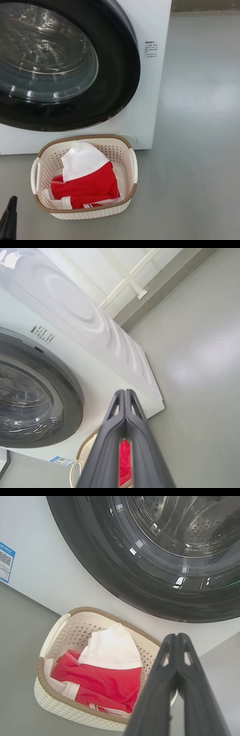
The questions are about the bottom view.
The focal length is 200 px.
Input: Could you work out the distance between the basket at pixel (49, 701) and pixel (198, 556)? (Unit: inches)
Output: 17.1 inches
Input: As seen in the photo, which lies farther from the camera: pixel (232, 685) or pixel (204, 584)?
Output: pixel (232, 685)
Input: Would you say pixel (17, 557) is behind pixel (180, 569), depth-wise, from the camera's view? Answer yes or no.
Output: yes
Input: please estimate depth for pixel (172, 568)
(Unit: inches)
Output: 17.4 inches
